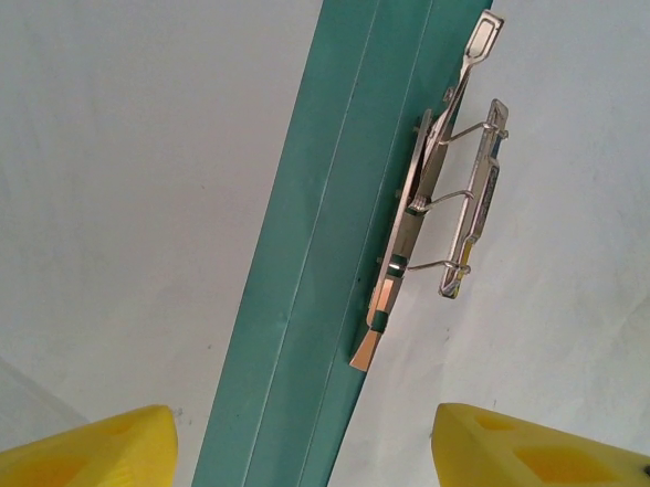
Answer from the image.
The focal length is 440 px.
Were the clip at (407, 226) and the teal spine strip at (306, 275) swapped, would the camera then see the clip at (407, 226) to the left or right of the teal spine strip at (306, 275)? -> Left
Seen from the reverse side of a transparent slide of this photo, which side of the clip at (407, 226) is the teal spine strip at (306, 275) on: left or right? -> Right
